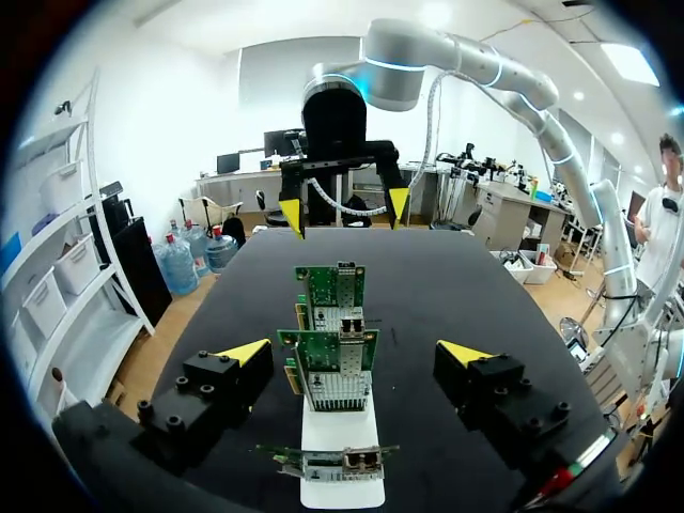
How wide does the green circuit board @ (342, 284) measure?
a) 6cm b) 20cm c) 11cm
a) 6cm
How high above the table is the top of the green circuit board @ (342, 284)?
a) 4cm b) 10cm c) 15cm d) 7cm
c) 15cm
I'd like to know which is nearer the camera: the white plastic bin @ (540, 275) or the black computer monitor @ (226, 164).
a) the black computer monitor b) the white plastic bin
b) the white plastic bin
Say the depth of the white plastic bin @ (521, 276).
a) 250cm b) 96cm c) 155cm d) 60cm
c) 155cm
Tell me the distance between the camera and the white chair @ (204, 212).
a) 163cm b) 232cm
a) 163cm
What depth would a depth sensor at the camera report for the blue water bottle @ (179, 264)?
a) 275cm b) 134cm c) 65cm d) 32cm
b) 134cm
